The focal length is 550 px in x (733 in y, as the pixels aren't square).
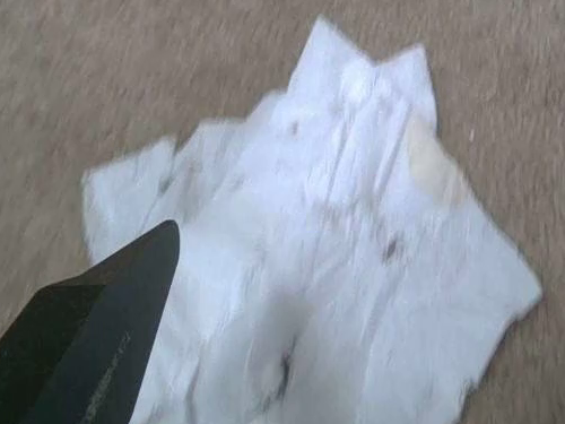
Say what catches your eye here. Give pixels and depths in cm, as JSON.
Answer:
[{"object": "white paper scrap", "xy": [316, 313], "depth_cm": 16.8}]

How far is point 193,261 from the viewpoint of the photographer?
0.580 feet

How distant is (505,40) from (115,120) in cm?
14.7

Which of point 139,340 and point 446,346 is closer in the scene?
point 139,340

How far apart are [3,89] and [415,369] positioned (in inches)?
6.66

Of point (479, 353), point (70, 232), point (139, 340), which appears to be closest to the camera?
point (139, 340)

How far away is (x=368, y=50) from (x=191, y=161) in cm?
7.2

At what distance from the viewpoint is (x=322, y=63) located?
0.184 m

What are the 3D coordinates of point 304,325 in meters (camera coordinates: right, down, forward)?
(0.007, 0.026, 0.167)

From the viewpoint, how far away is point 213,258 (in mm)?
176

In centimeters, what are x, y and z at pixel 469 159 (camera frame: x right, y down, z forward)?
(6.6, -1.4, 18.7)

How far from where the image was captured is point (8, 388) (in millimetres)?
82

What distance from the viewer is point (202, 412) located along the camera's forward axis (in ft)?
0.540

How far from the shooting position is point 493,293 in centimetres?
16.4

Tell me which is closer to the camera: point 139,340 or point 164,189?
point 139,340

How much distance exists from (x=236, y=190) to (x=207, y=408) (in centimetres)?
5.2

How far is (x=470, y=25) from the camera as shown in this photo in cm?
20.1

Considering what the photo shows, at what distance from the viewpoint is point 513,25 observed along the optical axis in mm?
199
